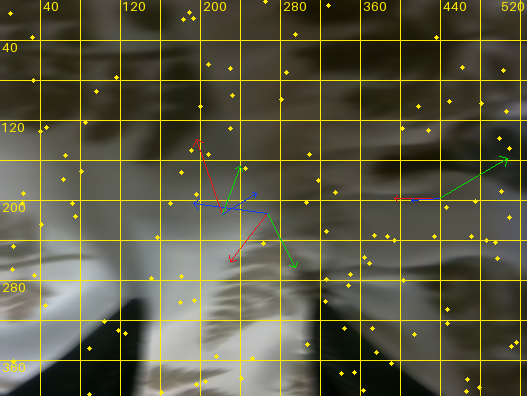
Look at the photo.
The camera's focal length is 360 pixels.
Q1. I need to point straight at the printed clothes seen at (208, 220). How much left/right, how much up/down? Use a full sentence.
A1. The alignment correction needed for the printed clothes seen at (208, 220) in the gripper frame is 0.004 m to the left and 0.030 m up.

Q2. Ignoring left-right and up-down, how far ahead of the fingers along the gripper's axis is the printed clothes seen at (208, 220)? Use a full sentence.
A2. In the gripper's forward direction, the gap from the tips to the printed clothes seen at (208, 220) measures 0.005 m.

